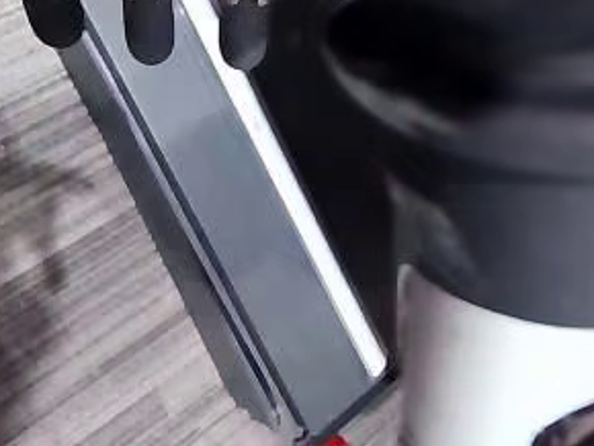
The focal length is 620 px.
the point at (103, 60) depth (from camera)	0.450 meters
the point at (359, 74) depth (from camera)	0.074 meters
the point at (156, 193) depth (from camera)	0.500 meters
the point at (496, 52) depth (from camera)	0.062 meters
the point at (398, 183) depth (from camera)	0.082 meters
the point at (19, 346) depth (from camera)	0.552 meters
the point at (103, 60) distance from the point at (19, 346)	0.282 meters
